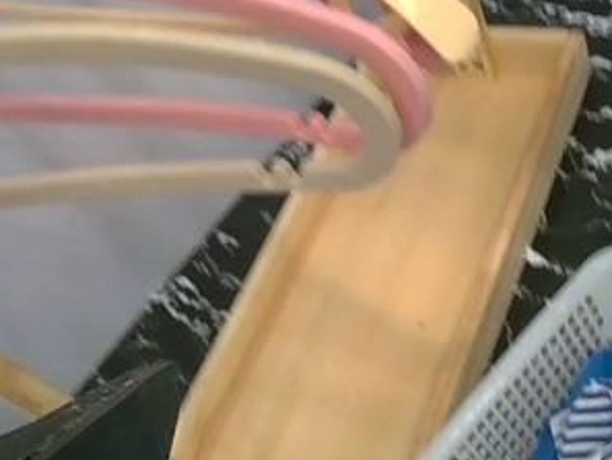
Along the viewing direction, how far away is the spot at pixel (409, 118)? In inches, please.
around 13.1 inches
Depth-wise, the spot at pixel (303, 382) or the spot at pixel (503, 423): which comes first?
the spot at pixel (503, 423)
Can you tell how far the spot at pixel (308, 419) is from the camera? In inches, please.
around 28.3 inches
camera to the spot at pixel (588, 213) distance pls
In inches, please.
around 28.5 inches
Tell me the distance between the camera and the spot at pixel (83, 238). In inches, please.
around 31.6 inches
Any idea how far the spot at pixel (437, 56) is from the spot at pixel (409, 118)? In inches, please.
around 1.6 inches
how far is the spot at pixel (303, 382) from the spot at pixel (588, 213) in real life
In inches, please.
around 12.1 inches
